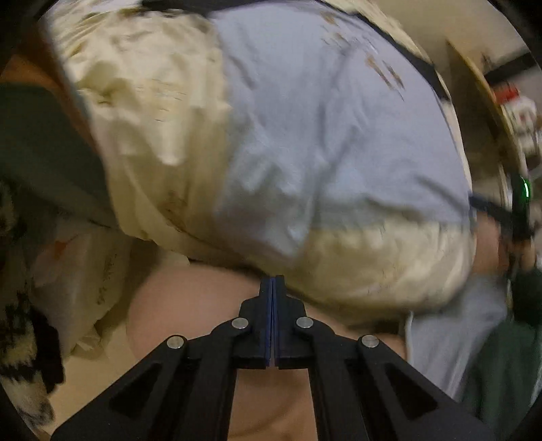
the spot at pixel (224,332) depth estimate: 0.072 metres.
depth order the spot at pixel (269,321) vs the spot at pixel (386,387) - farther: The spot at pixel (269,321).
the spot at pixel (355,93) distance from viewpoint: 0.260 metres.
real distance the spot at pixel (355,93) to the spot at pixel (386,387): 0.352 metres.
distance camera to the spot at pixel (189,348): 0.063 metres.
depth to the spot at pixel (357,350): 0.061 metres.
